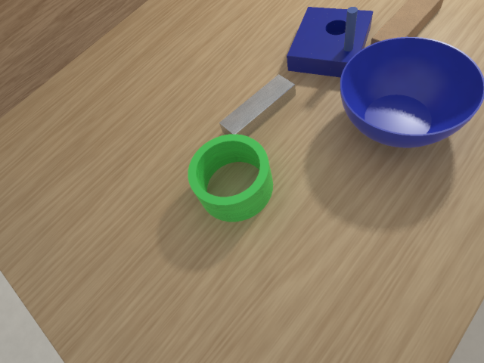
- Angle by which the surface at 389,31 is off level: 0 deg
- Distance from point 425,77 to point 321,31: 16.2cm
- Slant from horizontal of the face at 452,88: 60 deg
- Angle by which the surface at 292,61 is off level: 90 deg
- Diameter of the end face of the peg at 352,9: 1.3cm
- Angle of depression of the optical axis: 59 deg
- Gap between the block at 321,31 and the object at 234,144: 16.1cm
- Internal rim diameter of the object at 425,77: 14.6cm
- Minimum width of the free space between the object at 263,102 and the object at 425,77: 7.2cm
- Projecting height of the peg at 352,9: 5.9cm
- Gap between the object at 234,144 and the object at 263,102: 1.8cm
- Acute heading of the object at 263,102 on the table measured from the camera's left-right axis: 42 deg
